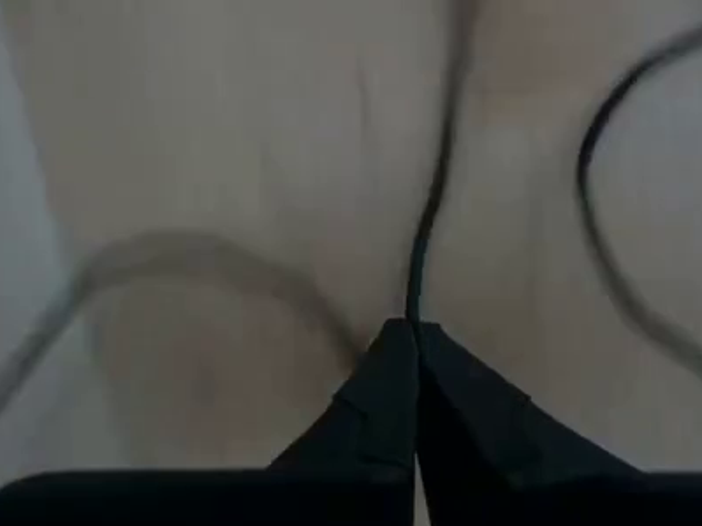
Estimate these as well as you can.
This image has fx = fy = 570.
At what distance from the camera does the point at (442, 292) appear, in inches?
Approximately 4.3 in.
Determine the distance from the point at (442, 292) to the point at (671, 29). Measure in inches.
Approximately 2.5 in.
Estimate the camera's range to the point at (611, 387). Measure in inches.
Approximately 4.2 in.
